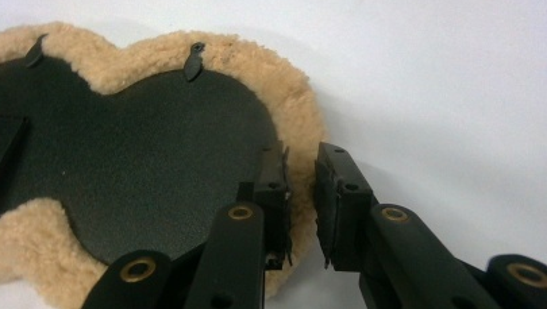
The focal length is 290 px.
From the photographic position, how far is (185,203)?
0.108 meters

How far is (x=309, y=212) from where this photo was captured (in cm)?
9.8

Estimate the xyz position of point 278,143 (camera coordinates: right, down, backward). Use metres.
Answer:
(0.002, -0.004, -0.113)

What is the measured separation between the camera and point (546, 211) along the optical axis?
0.118 m

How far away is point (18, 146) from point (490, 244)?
0.209 metres

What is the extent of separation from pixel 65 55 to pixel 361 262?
0.186 m

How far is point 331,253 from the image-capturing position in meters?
0.080

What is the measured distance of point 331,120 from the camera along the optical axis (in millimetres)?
145

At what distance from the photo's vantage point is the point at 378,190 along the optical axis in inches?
5.05

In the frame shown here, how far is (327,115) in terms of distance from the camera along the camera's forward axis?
0.146 metres

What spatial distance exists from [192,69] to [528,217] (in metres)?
0.164

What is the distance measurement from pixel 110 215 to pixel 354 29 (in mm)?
155

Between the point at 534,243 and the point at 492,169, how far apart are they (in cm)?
3.2

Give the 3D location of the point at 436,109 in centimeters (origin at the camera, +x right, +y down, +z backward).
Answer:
(7.8, -2.1, -14.1)

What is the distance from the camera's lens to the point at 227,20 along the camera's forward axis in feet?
0.595

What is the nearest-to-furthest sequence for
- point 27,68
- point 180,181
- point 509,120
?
point 180,181 → point 509,120 → point 27,68

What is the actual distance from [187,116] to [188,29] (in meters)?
0.078

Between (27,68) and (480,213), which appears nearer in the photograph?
(480,213)

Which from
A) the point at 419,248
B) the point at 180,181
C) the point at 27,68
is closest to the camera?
the point at 419,248

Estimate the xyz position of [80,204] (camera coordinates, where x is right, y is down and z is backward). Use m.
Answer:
(-0.075, 0.020, -0.113)

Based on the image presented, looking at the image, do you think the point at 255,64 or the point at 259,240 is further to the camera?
the point at 255,64

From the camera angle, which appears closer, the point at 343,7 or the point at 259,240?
the point at 259,240

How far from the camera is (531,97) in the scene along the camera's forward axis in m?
0.139
